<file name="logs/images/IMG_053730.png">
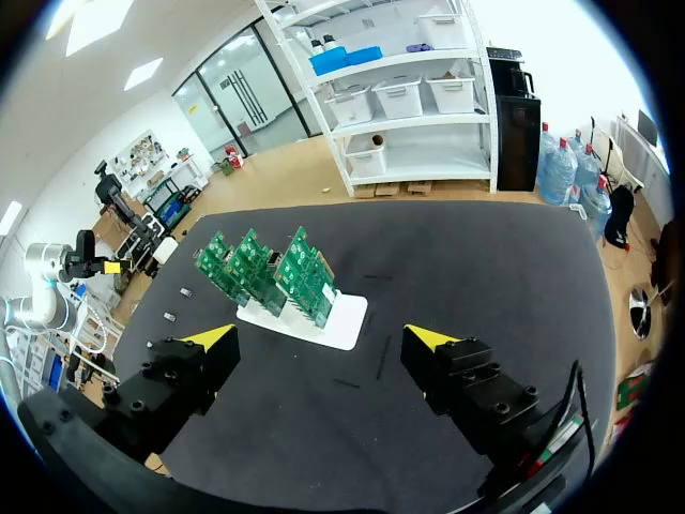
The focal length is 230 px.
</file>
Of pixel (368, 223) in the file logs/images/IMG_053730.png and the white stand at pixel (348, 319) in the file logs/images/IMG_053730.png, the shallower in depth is the white stand at pixel (348, 319) in the file logs/images/IMG_053730.png.
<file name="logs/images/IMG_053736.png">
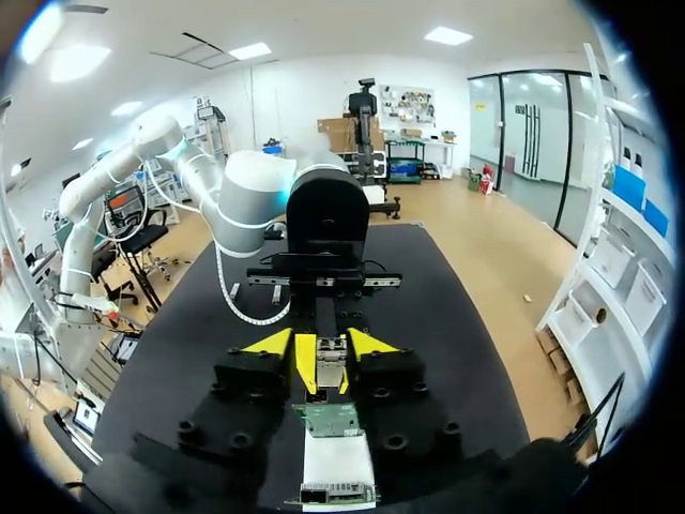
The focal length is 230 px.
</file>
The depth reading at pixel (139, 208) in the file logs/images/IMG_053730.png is 214.8 cm.
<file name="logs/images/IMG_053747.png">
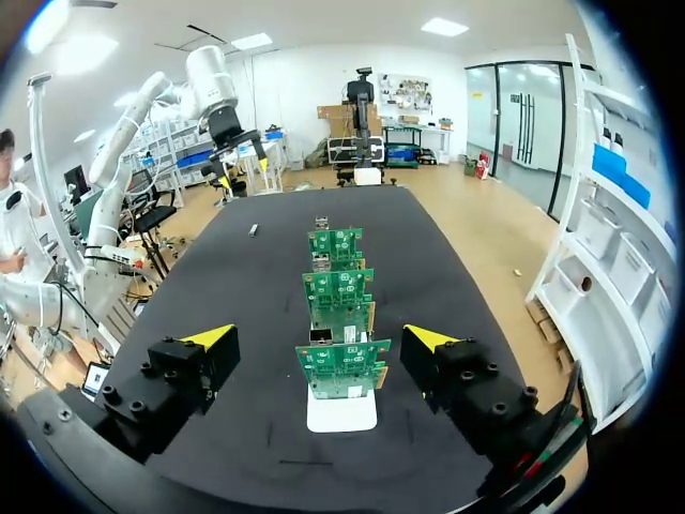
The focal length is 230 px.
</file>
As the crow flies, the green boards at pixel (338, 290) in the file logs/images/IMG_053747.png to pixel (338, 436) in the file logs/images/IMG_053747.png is 17.0 cm.
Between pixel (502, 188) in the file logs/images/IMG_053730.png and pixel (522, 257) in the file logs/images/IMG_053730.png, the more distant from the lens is pixel (502, 188) in the file logs/images/IMG_053730.png.
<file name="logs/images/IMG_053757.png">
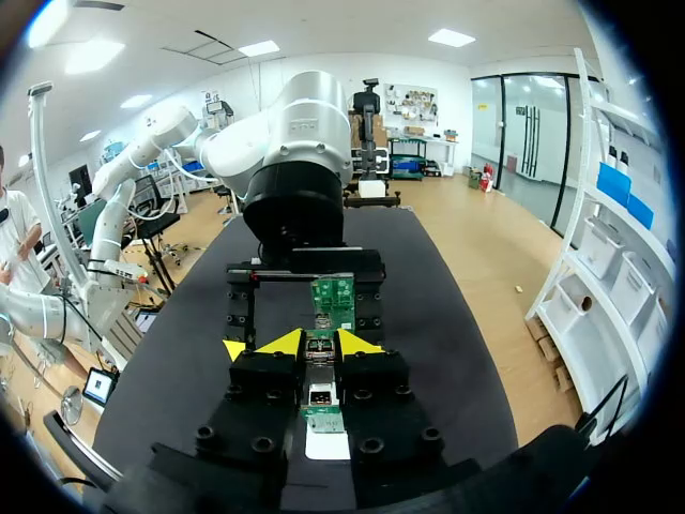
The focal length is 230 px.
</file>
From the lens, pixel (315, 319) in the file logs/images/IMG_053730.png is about 25.3 cm away.
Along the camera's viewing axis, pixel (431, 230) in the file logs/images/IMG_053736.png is 213.6 cm out.
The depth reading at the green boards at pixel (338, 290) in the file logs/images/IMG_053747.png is 21.1 cm.
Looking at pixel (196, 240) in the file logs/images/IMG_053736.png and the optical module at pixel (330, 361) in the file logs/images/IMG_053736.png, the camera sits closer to the optical module at pixel (330, 361) in the file logs/images/IMG_053736.png.
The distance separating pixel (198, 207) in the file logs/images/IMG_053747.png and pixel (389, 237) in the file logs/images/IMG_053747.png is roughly 334.8 cm.
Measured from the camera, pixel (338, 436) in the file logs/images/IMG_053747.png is 18.6 cm away.
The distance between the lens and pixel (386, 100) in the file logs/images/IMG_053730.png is 111.5 cm.
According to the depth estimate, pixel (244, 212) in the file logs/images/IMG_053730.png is 65.4 cm from the camera.
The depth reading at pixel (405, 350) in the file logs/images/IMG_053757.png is 32.5 cm.
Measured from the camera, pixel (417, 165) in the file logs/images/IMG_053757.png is 355.6 cm away.
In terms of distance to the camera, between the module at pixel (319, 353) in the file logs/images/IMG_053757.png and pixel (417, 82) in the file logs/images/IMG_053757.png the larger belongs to pixel (417, 82) in the file logs/images/IMG_053757.png.
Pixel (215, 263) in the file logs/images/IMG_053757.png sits 57.5 cm from the camera.
